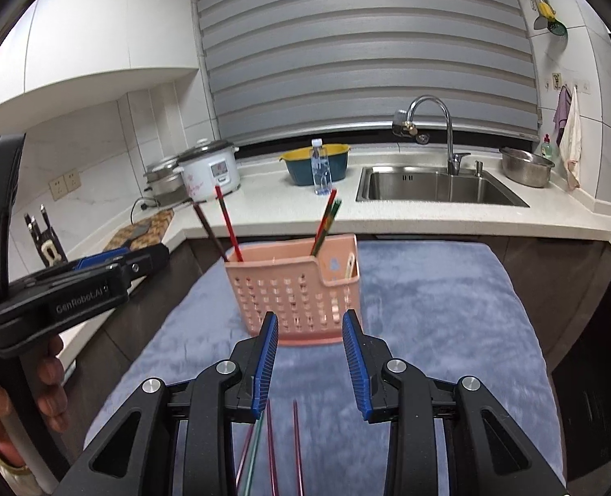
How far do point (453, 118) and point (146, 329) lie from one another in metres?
1.456

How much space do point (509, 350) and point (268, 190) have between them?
0.920m

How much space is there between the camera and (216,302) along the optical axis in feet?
1.662

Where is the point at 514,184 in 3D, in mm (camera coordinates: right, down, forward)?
(824, -261, 719)

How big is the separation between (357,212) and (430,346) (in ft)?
1.386

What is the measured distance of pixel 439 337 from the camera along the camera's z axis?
0.321m

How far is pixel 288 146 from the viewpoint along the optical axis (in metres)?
1.224

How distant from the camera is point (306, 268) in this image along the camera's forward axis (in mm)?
320

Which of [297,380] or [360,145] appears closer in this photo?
[297,380]

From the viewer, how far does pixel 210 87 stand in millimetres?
1086

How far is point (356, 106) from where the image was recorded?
1.007 meters

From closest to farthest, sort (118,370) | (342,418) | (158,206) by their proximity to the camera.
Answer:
(342,418) < (118,370) < (158,206)

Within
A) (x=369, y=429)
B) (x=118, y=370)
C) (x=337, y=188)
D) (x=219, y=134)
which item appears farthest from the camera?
(x=219, y=134)

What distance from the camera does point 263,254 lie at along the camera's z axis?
39.0 cm

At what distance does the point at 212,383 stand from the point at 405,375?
0.212ft

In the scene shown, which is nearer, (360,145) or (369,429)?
(369,429)

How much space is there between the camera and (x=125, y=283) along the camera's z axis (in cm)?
10.5

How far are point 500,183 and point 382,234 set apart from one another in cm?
61.7

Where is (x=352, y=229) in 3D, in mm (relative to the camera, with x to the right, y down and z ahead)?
(120, -48, 637)

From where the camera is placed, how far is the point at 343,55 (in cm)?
88.1

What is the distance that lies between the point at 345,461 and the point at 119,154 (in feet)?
4.886

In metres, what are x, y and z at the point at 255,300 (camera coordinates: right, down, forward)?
(-0.072, 0.076, 0.356)

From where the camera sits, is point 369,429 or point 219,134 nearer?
point 369,429
